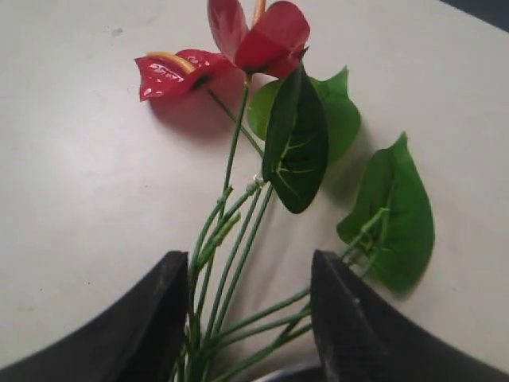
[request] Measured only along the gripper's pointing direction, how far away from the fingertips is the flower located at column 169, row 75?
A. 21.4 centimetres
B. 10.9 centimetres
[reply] A
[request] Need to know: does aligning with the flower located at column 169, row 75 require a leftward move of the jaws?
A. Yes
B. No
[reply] A
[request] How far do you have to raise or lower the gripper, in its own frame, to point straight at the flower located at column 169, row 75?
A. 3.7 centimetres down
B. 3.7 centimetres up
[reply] B
